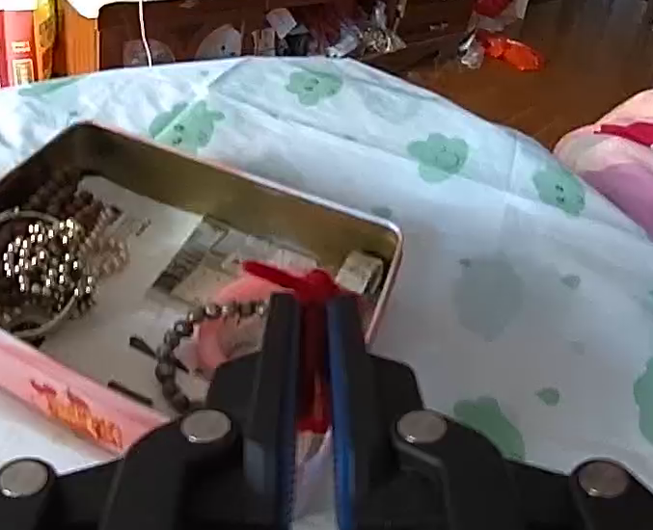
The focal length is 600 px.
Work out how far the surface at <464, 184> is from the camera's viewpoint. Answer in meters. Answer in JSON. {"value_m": 0.402}
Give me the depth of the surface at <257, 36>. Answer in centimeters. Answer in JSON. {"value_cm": 140.0}
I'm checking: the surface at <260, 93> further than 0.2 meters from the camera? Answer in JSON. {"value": true}
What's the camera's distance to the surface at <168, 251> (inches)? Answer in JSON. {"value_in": 12.5}
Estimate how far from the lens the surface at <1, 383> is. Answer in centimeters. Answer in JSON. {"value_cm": 23.2}
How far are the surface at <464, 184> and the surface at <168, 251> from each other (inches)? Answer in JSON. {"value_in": 8.2}
